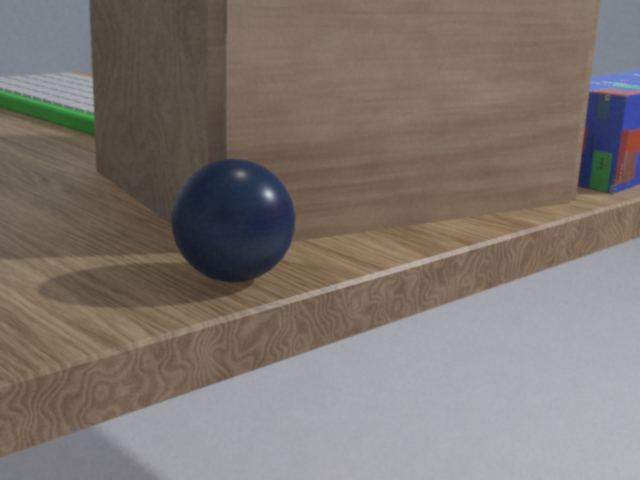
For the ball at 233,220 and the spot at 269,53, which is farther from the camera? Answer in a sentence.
The spot at 269,53, it's more distant.

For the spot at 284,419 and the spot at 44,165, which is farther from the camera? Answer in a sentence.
The spot at 284,419, it's more distant.

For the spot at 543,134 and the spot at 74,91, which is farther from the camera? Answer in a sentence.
The spot at 74,91, it's more distant.

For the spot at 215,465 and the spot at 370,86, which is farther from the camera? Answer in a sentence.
The spot at 215,465, it's more distant.

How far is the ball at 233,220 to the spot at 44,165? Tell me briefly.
Approximately 294 mm.

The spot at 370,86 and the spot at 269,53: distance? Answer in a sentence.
The distance is about 63 mm.

